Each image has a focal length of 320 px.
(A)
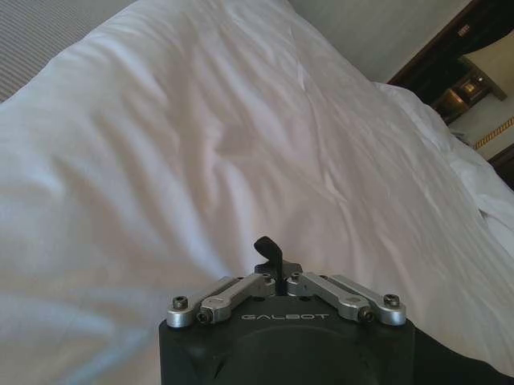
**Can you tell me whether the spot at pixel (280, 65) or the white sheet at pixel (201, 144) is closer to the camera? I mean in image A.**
Pretty sure it's the white sheet at pixel (201, 144).

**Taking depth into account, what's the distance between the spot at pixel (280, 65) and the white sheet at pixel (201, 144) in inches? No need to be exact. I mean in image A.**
About 17 inches, straight-line.

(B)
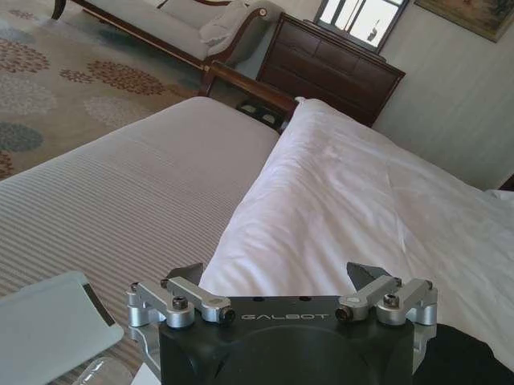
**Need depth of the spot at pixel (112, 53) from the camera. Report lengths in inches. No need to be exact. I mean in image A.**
Around 12 inches.

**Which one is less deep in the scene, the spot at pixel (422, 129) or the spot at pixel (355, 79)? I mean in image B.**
The closer one is the spot at pixel (355, 79).

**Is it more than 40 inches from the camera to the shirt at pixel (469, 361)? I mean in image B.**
No

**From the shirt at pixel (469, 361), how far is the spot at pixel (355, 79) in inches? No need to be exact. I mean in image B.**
approx 105 inches

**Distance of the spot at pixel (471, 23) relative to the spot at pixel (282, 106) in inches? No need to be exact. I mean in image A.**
Around 141 inches, point to point.

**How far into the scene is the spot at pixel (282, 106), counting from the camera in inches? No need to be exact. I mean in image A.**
Close to 18 inches.

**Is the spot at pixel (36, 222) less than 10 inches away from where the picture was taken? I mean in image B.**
No

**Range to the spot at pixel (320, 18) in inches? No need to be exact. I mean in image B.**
Looks like 117 inches.

